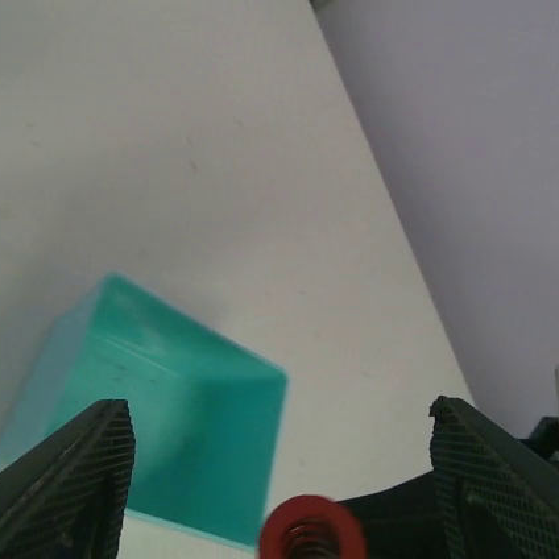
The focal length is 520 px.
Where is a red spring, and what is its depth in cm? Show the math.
Location: (311, 526)
Edge pixels: (264, 527), (360, 527)
Size in pixels = 360 - 264 = 96 px
True size ≈ 2.8 cm
Distance from the camera = focal length * true size / size in pixels = 520 * 2.8 / 96 = 15.2 cm
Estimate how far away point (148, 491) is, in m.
0.321
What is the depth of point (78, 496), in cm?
8.0
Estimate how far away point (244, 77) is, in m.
0.521
